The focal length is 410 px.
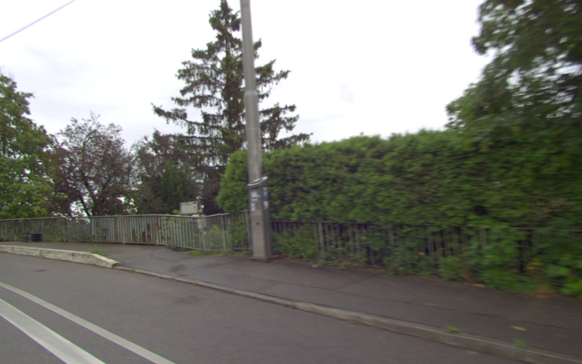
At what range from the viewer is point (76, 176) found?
16.6 meters

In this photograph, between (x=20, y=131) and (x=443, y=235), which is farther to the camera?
(x=20, y=131)

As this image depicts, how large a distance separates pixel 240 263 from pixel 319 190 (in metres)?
2.34

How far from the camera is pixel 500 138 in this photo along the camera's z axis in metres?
6.28

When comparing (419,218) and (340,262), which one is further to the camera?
(340,262)

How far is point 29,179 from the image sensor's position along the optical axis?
22.9m

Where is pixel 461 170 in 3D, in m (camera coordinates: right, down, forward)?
(2.73, -0.18, 6.69)

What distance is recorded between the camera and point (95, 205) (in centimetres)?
1604

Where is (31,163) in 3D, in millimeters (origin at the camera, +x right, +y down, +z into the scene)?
(-14185, -1009, 22085)

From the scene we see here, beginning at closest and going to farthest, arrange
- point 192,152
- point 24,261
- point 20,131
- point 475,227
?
point 475,227, point 24,261, point 192,152, point 20,131

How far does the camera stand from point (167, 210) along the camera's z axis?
16.0 m

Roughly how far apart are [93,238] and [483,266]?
49.1ft

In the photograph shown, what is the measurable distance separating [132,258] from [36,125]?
70.6 feet

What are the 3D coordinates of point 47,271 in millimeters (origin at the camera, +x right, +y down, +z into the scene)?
(-5671, 2022, 9310)

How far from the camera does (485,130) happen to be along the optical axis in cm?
649

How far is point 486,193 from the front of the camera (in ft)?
21.1

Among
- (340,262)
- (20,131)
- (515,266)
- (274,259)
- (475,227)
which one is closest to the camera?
(515,266)

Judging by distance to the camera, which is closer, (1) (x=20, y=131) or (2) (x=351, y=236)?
(2) (x=351, y=236)

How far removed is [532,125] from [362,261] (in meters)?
3.48

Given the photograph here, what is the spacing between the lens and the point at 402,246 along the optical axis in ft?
23.8

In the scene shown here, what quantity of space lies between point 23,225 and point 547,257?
22810 mm

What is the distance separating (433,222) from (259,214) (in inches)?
140

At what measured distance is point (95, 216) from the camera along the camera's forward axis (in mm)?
15973
